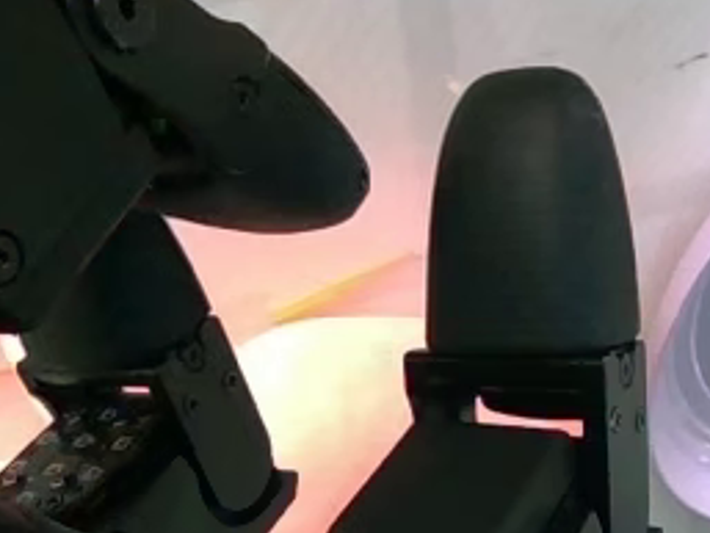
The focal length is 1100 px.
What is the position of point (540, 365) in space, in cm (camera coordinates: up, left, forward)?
(-1.2, -2.3, 13.3)

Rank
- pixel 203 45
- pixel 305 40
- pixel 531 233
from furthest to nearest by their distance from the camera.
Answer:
pixel 305 40
pixel 531 233
pixel 203 45

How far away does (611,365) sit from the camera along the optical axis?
0.131 m

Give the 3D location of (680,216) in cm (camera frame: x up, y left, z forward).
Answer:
(1.5, -9.5, 31.3)

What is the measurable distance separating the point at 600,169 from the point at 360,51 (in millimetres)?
124

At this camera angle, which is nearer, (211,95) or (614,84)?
(211,95)

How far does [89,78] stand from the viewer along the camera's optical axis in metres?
0.094

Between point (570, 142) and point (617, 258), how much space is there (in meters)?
0.016

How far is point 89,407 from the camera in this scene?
13.9 cm

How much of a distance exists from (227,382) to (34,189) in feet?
0.192

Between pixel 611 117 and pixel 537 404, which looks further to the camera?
pixel 611 117

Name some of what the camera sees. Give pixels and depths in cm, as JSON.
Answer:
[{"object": "doll", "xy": [308, 365], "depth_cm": 28.4}]

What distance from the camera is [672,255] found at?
321 millimetres

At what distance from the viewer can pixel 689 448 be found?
0.343 metres

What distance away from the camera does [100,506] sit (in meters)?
0.127

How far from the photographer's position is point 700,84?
28.8cm

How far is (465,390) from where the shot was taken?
0.139m

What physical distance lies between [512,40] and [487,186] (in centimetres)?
13.4
